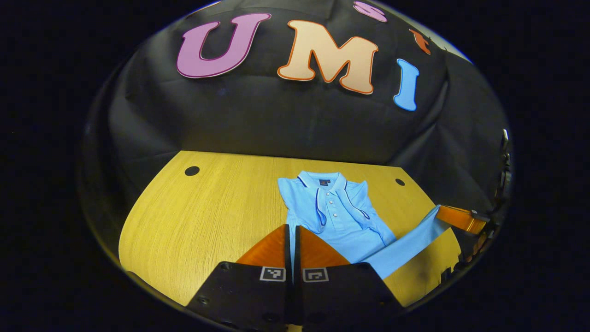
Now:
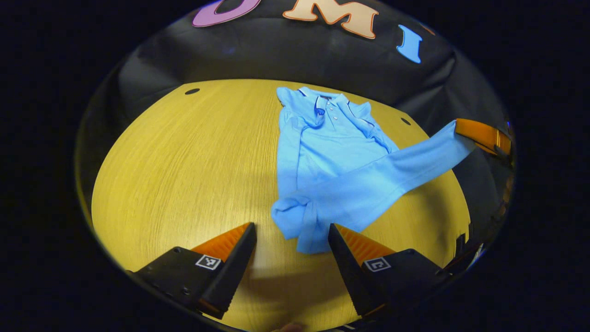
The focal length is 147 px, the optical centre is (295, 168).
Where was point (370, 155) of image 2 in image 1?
[365, 246]
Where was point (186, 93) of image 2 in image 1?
[186, 172]
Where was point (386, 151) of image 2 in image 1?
[379, 236]
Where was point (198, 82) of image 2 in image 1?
[196, 153]
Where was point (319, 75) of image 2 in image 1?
[316, 149]
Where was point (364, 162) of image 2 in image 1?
[358, 256]
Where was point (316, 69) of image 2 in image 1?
[313, 144]
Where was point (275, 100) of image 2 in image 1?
[278, 191]
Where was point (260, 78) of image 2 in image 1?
[257, 154]
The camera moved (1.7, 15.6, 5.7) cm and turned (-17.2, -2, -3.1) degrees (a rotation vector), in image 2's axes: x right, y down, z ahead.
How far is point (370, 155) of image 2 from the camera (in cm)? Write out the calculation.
Same point in image 1: (365, 246)
Lens distortion: too large to triangulate
Estimated depth ≈ 25.2 cm
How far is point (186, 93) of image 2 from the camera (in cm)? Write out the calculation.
Same point in image 1: (186, 172)
Lens distortion: too large to triangulate
Estimated depth ≈ 32.3 cm
